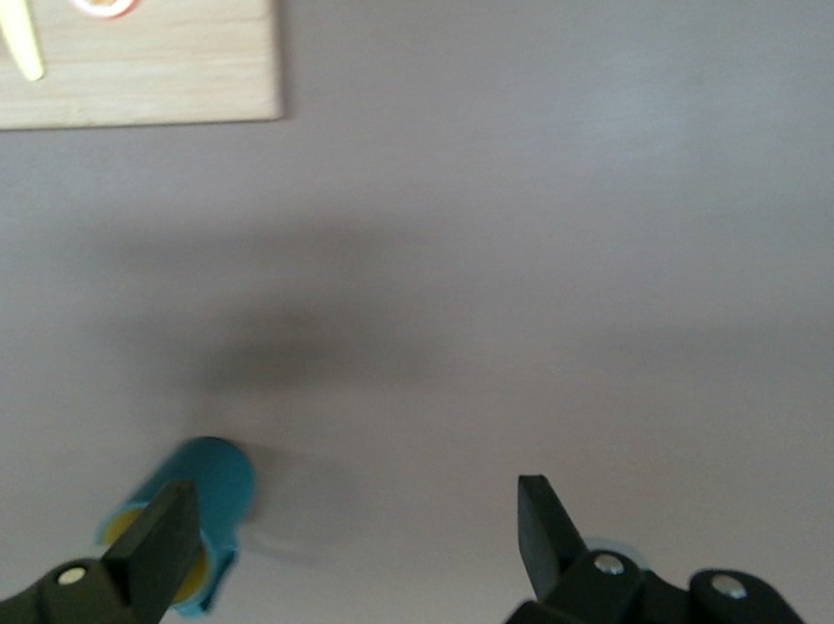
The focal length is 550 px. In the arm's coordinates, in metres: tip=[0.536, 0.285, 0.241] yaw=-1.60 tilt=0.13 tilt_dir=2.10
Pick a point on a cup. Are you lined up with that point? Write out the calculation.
Cup: at (222, 482)
Spot straight below the gripper: (413, 309)
Gap right in the picture ≈ -0.135 m
Gap up in the picture ≈ -0.119 m
Picture right, in the arm's axes = (cos(yaw), sin(yaw)) = (cos(-1.60), sin(-1.60)) = (-0.029, -1.000)
Picture up, in the arm's axes = (-sin(yaw), cos(yaw)) = (1.000, -0.029)
Move = gap right × picture right + gap up × picture up = -0.135 × (-0.029, -1.000) + (-0.119) × (1.000, -0.029) = (-0.115, 0.138) m
Target = tip + move = (0.536, 0.285) + (-0.115, 0.138) = (0.421, 0.423) m
Distance to move = √((-0.115)² + 0.138²) = 0.180 m
Lined up (within 0.02 m)? 0.180 ≥ 0.02, so no
